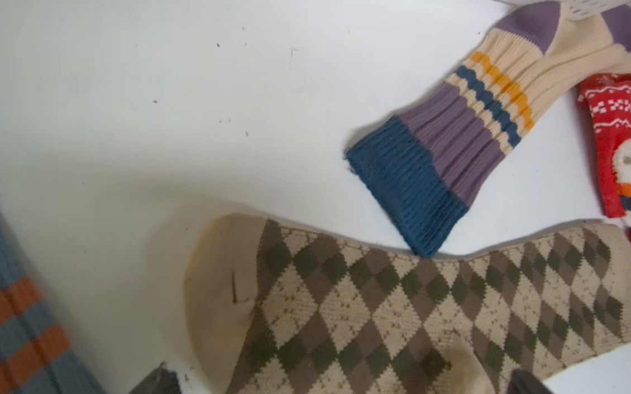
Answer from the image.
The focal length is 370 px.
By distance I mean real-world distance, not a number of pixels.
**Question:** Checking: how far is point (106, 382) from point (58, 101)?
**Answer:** 10.9 cm

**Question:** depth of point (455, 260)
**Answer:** 21.1 cm

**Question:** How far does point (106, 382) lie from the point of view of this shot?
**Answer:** 15.2 cm

